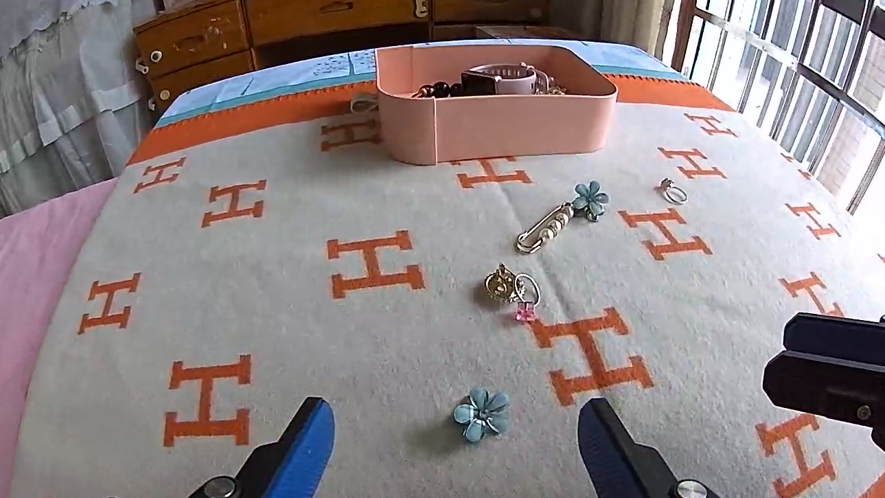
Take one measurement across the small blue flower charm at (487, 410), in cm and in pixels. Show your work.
Actual size ≈ 2.1 cm
Edges: (456, 421), (508, 404)
Size in the image = √((508 − 456)² + (421 − 404)²) = 55 px
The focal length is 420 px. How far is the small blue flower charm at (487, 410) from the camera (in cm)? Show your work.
Depth = focal length × actual size ÷ size in the image = 420 × 2.1 ÷ 55 = 16.0 cm
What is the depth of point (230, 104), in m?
0.381
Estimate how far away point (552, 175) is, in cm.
26.8
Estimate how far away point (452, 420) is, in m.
0.160
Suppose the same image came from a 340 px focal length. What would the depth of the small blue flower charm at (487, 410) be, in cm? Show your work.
Depth = focal length × actual size ÷ size in the image = 340 × 2.1 ÷ 55 = 13.0 cm
